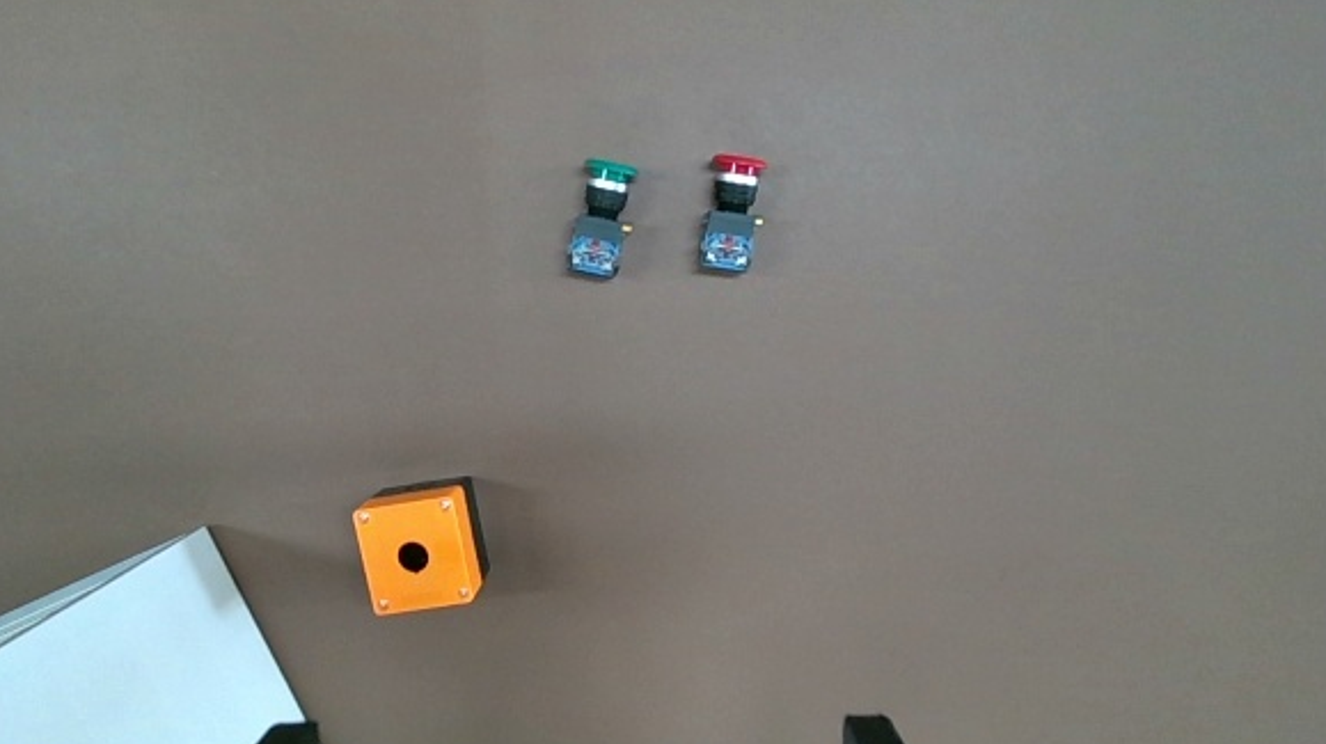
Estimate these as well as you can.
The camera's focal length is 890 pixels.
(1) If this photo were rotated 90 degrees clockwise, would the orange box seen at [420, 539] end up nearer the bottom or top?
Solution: top
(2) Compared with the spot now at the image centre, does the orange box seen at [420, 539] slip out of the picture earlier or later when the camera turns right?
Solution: earlier
